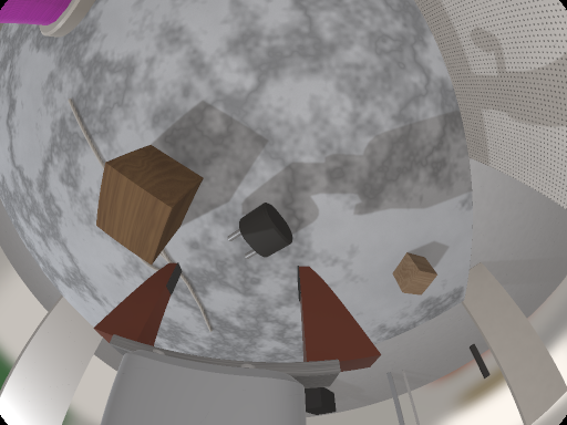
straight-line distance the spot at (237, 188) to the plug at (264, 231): 37 mm.
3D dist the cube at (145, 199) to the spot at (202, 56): 95 mm.
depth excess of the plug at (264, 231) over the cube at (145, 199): 36 mm.
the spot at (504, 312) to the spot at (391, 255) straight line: 1377 mm.
